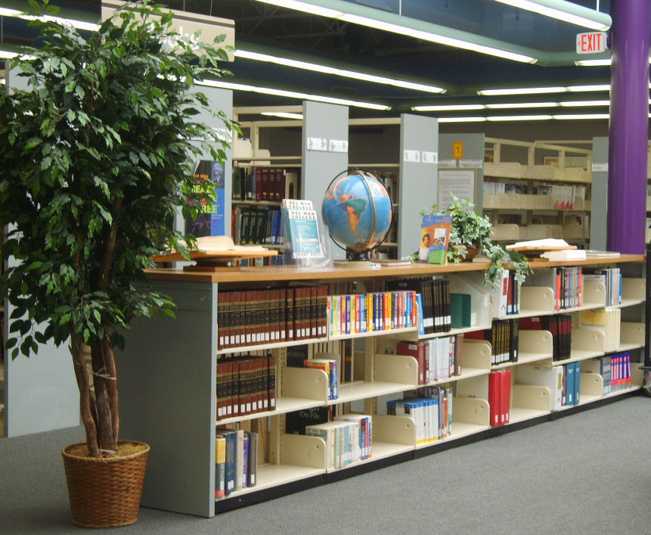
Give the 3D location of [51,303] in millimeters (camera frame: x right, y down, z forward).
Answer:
(-1132, 150, 3723)

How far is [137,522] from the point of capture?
4.14m

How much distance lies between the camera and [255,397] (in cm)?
449

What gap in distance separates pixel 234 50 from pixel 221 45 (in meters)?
2.69

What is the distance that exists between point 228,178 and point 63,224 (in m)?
4.23

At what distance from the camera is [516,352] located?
648cm

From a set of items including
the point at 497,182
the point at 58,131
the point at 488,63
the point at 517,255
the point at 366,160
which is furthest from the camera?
the point at 366,160

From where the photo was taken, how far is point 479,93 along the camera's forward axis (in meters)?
15.9

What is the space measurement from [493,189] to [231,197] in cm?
456

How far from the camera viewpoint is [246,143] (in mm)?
8594

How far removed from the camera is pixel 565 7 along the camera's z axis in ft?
26.8

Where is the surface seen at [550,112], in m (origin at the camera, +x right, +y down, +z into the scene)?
(4.40, -3.03, 17.67)

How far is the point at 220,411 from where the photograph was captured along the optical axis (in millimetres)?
4293

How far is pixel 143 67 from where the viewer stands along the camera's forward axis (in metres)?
3.82

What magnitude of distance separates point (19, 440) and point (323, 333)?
7.70 feet

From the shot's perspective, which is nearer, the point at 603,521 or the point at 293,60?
the point at 603,521

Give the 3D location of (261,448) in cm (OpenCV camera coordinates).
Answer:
(-35, 100, 502)

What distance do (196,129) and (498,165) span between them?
27.1ft

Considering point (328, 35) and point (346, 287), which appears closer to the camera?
point (346, 287)

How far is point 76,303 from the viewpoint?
3.80m

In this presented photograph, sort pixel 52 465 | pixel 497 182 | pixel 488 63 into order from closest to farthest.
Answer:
pixel 52 465 < pixel 497 182 < pixel 488 63

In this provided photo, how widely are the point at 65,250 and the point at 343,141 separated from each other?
5284mm

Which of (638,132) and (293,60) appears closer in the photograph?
(638,132)
